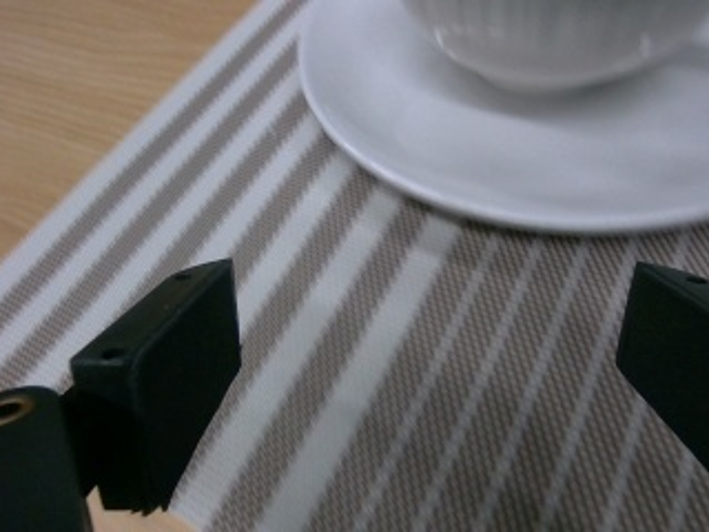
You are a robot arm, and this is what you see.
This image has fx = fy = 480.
Of the white ribbed bowl seen at (563, 38) and the white round plate seen at (577, 167), the camera is closer to the white ribbed bowl.
Of the spot at (696, 315) and the spot at (555, 453), the camera is closer to the spot at (696, 315).
Of the spot at (331, 236) and the spot at (335, 389), the camera is closer to the spot at (335, 389).
Of the spot at (317, 488) and the spot at (331, 331), the camera is closer to the spot at (317, 488).
The 3D distance between the spot at (331, 236) and the white round plate seen at (577, 167) comes to 3.4 inches.
The spot at (526, 242) appears at a camera distance of 5.8 inches.
